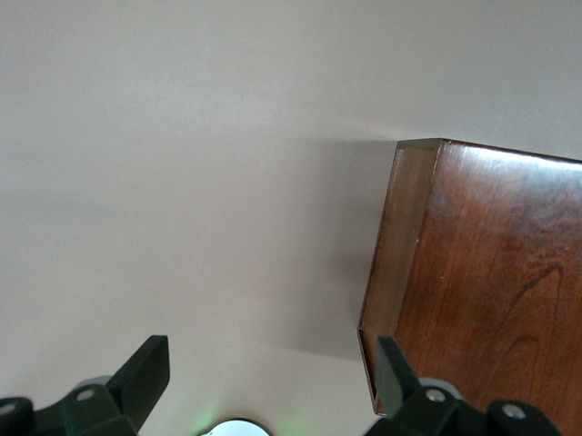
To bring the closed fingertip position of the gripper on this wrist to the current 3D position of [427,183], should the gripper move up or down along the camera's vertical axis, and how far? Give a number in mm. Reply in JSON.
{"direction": "up", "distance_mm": 105}

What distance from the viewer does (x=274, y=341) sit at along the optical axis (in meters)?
0.666

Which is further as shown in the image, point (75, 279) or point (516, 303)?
point (75, 279)

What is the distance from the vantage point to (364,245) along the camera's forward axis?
2.024 feet

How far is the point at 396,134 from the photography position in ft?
1.889

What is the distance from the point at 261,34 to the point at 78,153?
37.8 centimetres

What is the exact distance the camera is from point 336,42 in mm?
554

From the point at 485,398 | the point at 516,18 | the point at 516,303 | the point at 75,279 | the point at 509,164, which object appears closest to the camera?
the point at 509,164

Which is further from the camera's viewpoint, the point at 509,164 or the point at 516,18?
the point at 516,18

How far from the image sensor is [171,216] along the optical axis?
63.0 cm

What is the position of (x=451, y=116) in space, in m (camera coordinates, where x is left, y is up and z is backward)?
(-0.254, 0.170, -0.564)

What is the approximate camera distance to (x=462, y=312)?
0.406 meters

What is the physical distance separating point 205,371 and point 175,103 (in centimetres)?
50.6

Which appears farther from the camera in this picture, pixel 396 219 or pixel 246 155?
pixel 246 155

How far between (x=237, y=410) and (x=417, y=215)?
549 mm

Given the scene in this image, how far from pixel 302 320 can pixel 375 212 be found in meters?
0.239

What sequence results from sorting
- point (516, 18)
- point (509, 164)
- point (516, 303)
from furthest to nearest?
point (516, 18), point (516, 303), point (509, 164)

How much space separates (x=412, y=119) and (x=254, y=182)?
0.921ft

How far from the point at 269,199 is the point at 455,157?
1.057 feet

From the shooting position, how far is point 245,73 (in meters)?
0.573

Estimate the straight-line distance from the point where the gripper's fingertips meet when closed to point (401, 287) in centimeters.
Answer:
29.6

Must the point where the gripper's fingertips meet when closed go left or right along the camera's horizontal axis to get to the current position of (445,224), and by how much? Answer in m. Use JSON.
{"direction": "right", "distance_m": 0.177}

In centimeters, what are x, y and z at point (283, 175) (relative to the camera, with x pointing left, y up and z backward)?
(1.8, 7.9, -60.3)

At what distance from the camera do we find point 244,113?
0.586 m

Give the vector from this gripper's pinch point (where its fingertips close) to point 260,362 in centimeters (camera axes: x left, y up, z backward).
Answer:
(5.4, -21.0, -51.3)

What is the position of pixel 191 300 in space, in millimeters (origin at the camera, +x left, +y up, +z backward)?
(192, -147, -660)

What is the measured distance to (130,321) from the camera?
0.677 m
